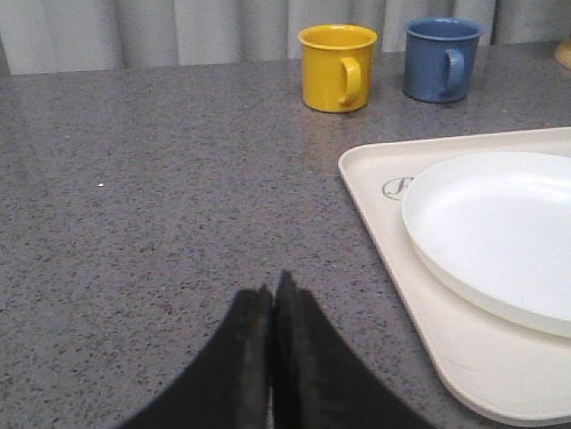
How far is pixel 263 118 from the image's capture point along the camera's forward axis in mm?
568

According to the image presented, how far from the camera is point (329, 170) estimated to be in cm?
47.6

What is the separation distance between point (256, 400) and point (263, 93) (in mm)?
571

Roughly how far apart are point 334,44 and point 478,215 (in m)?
0.27

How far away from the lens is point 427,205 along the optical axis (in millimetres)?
418

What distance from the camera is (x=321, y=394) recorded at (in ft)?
0.26

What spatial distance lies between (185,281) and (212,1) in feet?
1.45

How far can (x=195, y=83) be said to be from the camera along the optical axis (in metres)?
0.66

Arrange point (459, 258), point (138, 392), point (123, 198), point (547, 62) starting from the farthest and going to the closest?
point (547, 62), point (123, 198), point (459, 258), point (138, 392)

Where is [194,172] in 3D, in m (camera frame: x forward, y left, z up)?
(0.473, 0.076, 0.035)

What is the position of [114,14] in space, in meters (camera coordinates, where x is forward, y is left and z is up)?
(0.675, 0.204, 0.238)

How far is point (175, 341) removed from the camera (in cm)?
31.1

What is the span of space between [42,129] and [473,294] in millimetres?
427

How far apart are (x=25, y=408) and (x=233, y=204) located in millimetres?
203

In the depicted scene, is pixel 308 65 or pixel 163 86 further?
pixel 163 86

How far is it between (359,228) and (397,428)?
0.34m

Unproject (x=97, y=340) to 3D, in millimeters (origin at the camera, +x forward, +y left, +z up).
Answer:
(314, 103, -69)

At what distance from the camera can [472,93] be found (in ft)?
2.03

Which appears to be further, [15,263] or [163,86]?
[163,86]

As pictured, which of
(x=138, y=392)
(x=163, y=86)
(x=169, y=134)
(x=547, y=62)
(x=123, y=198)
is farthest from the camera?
(x=547, y=62)

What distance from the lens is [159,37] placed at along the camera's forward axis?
703mm

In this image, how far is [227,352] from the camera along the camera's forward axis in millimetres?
93
